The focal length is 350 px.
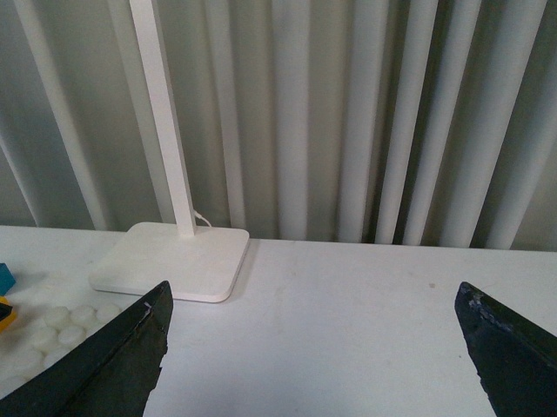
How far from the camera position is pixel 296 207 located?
622 millimetres

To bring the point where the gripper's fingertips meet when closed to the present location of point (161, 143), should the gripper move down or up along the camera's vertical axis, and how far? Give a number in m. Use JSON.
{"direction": "up", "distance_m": 0.123}

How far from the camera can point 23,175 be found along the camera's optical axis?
0.661 m

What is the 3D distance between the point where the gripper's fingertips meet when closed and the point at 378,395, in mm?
329

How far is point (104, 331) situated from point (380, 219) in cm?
57.4

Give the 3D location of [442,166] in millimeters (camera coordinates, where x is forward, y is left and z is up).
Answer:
(574, -272, 77)

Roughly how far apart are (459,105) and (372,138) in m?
0.139

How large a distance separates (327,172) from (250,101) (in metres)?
0.177

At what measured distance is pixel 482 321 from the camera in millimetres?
87

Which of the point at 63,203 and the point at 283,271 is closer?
the point at 283,271

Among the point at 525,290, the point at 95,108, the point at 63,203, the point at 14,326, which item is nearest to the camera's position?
the point at 14,326

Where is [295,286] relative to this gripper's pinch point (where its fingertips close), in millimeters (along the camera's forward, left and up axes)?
(417, -17, -87)

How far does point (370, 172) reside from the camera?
585mm

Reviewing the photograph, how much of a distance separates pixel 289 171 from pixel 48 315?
0.400 m

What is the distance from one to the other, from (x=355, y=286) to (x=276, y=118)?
289mm

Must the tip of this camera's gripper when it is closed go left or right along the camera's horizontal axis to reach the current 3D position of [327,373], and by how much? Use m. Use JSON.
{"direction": "right", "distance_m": 0.047}

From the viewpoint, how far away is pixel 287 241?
624mm

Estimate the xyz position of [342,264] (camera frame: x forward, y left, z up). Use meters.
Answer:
(0.564, -0.103, -0.084)

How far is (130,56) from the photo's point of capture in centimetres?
52.0

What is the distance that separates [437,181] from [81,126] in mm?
629

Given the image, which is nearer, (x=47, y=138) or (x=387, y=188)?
(x=387, y=188)

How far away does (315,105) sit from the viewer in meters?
0.539

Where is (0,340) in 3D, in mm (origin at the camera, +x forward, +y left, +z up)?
(435, 352, -163)

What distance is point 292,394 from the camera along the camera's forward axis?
1.207 feet

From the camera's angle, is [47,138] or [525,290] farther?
[47,138]

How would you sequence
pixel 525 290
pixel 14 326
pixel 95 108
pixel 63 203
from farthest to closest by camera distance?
pixel 63 203 > pixel 95 108 > pixel 525 290 > pixel 14 326

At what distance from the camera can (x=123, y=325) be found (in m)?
0.078
